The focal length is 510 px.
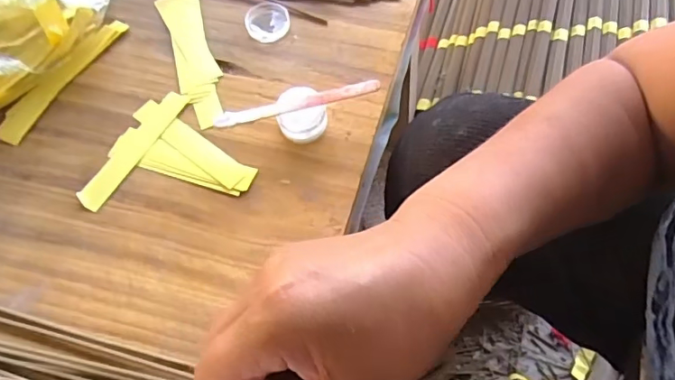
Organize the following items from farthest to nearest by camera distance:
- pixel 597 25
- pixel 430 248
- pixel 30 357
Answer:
pixel 597 25
pixel 30 357
pixel 430 248

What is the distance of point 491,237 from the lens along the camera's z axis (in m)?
0.198

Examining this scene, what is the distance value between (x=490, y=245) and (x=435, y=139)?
0.561 feet

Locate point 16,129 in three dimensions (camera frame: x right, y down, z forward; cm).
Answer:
(-25.2, -4.8, 41.7)

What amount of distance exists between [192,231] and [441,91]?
1.890ft

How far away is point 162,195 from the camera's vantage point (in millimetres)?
382

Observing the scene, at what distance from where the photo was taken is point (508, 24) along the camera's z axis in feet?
2.644

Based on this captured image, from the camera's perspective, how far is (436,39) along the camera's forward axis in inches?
35.39

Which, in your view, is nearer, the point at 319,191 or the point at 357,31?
the point at 319,191

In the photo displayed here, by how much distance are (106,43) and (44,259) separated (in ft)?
0.637

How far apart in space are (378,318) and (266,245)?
0.198 m

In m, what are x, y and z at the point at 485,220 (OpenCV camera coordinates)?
(0.059, 0.012, 0.201)

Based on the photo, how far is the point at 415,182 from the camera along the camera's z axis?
0.371 m

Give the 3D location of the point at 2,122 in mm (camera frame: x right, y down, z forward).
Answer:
(-266, -54, 424)

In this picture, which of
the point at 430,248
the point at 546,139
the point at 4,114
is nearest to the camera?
the point at 430,248

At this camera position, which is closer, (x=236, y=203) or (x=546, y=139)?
(x=546, y=139)

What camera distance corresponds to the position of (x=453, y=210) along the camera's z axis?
8.00 inches

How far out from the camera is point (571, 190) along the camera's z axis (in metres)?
0.239

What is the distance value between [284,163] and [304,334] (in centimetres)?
23.0

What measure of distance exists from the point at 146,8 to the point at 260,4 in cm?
10.6

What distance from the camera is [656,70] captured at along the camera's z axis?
25.4cm

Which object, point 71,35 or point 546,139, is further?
point 71,35

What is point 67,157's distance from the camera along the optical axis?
1.329 ft
